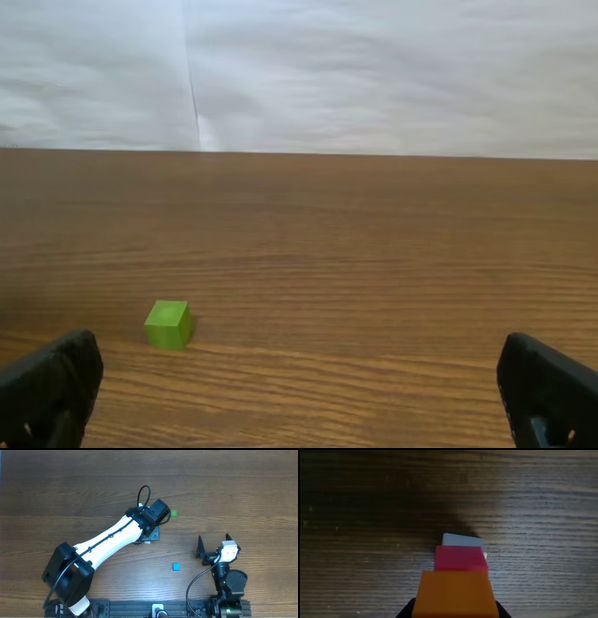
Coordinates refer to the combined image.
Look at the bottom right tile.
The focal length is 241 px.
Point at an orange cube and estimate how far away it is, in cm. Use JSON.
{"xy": [456, 606], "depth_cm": 7.8}
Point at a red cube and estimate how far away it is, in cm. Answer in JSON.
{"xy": [462, 558], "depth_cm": 11.7}
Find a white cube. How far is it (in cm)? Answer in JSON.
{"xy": [462, 540], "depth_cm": 15.8}
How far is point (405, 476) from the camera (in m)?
0.150
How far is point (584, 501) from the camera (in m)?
0.158
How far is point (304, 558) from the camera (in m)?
0.162
